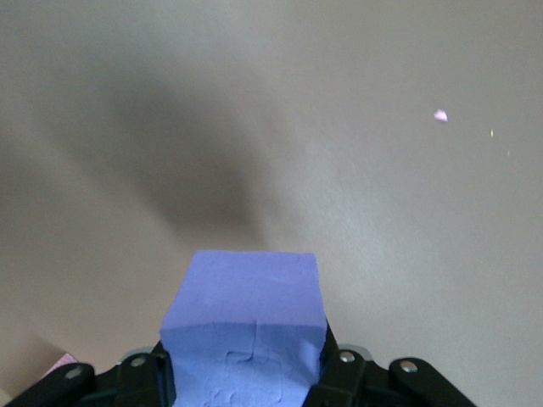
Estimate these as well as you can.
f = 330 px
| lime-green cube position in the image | No lime-green cube visible. |
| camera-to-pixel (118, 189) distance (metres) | 0.278 |
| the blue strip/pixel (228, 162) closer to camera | Not in this picture. |
